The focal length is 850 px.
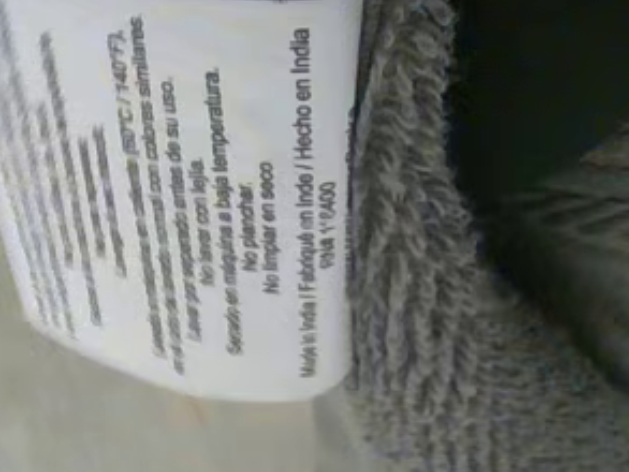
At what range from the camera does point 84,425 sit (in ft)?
1.799

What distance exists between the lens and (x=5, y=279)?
54.5 cm

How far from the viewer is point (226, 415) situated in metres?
0.558

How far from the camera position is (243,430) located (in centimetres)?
55.9

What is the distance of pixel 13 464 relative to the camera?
1.784 feet

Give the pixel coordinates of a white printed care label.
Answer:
(170, 198)

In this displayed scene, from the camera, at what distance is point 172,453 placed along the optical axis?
0.554 meters
